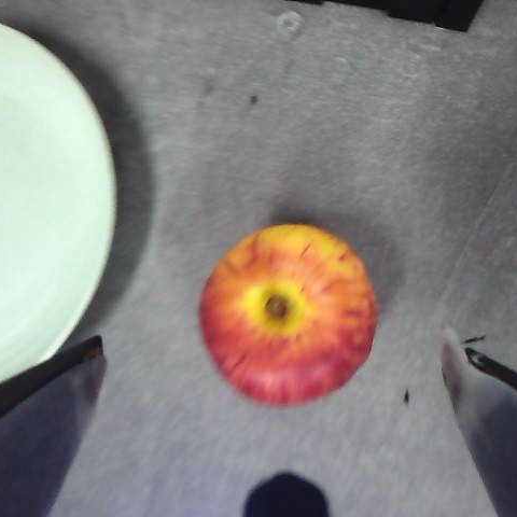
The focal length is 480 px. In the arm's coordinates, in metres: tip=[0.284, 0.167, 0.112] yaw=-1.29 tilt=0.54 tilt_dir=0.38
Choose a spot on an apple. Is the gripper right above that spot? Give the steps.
Apple: pixel (288, 312)
Spot straight below the gripper: (283, 347)
Gap right in the image: about 0.002 m
Gap up in the image: about 0.012 m
Image right, in the arm's axes = (cos(yaw), sin(yaw)) = (cos(-1.29), sin(-1.29)) = (0.277, -0.961)
Image up, in the arm's axes = (-sin(yaw), cos(yaw)) = (0.961, 0.277)
Move = gap right * image right + gap up * image up = 0.002 * (0.277, -0.961) + 0.012 * (0.961, 0.277) = (0.012, 0.001) m
Target = tip + move = (0.284, 0.167) + (0.012, 0.001) = (0.296, 0.168) m
Length of the move = sqrt(0.012^2 + 0.001^2) = 0.012 m
Lined up (within 0.02 m)? 0.012 < 0.02, so yes
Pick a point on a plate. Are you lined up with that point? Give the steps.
Plate: pixel (23, 175)
Spot straight below the gripper: (283, 347)
Gap right in the image: about -0.135 m
Gap up in the image: about 0.083 m
Image right, in the arm's axes = (cos(yaw), sin(yaw)) = (cos(-1.29), sin(-1.29)) = (0.277, -0.961)
Image up, in the arm's axes = (-sin(yaw), cos(yaw)) = (0.961, 0.277)
Move = gap right * image right + gap up * image up = -0.135 * (0.277, -0.961) + 0.083 * (0.961, 0.277) = (0.042, 0.153) m
Target = tip + move = (0.284, 0.167) + (0.042, 0.153) = (0.326, 0.320) m
Length of the move = sqrt(0.042^2 + 0.153^2) = 0.159 m
Lined up (within 0.02 m)? 0.159 >= 0.02, so no
